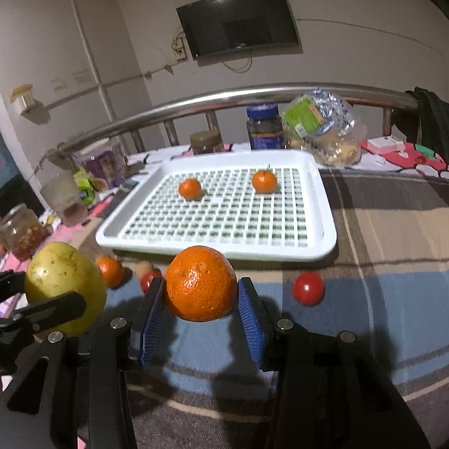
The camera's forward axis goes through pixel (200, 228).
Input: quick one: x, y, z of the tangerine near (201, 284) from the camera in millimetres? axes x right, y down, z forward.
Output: (1, 29, 105)
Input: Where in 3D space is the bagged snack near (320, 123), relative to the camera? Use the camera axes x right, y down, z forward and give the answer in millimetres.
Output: (229, -195, 326)
